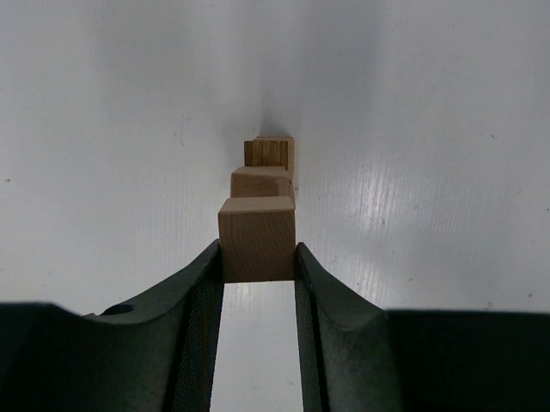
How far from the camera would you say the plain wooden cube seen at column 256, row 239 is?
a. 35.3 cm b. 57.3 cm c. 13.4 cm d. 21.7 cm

c

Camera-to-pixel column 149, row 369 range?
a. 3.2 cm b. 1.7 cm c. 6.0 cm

c

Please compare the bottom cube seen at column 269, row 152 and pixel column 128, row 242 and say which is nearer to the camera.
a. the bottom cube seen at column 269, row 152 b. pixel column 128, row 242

a

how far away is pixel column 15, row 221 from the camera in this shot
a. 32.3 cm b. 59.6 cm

a

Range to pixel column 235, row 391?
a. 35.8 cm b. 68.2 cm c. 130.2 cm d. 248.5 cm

a

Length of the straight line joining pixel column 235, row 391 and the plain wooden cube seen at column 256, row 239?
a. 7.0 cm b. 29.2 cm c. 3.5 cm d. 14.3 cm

b

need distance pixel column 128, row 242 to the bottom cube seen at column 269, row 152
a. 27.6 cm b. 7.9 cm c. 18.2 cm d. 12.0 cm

c

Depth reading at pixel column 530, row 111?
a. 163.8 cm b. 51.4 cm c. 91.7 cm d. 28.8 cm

d

